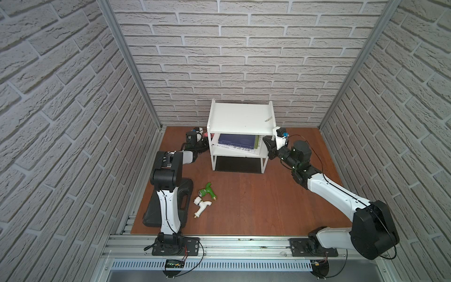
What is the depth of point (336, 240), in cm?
55.8
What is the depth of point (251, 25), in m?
0.773
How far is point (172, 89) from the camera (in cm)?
104.1
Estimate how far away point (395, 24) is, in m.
0.704
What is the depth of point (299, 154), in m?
0.620
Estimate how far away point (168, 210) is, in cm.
61.3
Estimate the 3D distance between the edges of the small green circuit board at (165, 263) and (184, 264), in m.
0.084
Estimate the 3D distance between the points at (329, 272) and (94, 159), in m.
1.065
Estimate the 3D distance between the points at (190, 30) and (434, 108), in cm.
98.1
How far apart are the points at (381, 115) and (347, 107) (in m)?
0.245
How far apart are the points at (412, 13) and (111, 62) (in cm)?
123.6
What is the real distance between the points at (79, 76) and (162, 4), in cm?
44.6
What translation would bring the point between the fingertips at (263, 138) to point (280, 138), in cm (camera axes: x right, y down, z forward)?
4.3, 0.4, -12.7
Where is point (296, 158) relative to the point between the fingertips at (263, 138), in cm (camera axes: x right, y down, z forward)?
9.3, 7.9, -16.0
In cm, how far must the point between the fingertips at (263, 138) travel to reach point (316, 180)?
29.9
